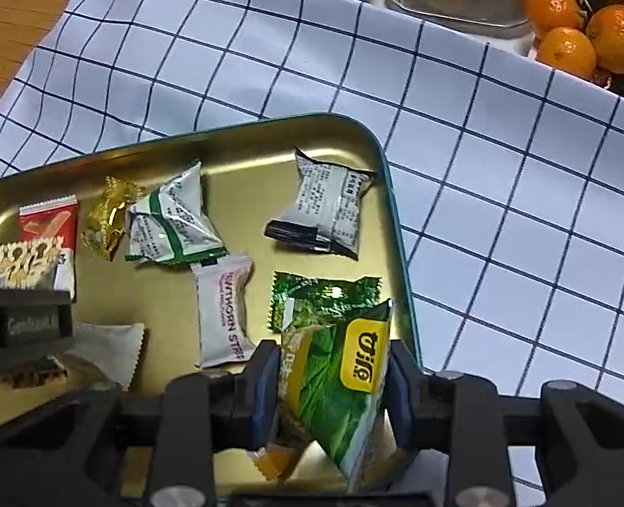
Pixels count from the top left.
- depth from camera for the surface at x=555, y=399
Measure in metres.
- ~0.081 metres
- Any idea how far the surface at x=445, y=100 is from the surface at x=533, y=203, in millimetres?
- ~83 millimetres
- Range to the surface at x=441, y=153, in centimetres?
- ~30.6 centimetres
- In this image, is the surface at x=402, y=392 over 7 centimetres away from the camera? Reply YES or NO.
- YES
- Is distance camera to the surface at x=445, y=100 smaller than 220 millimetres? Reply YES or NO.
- NO
